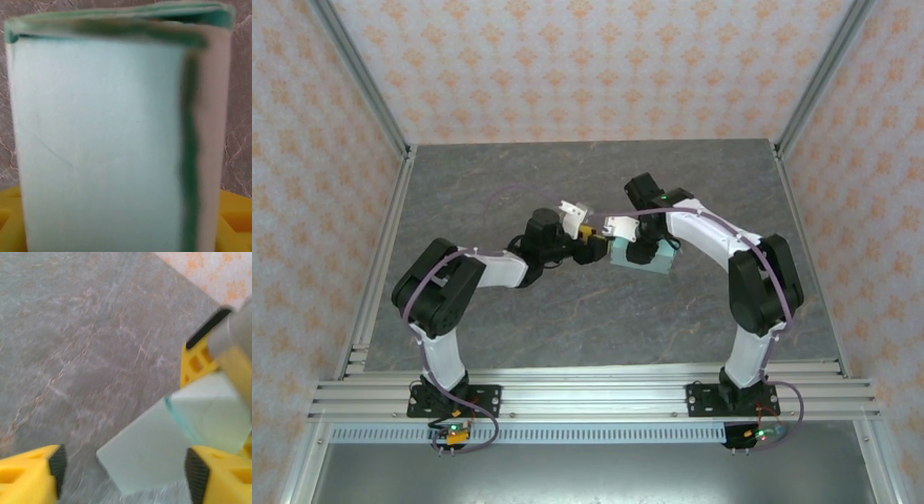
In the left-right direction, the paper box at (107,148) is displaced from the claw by 0.2 cm to the left.
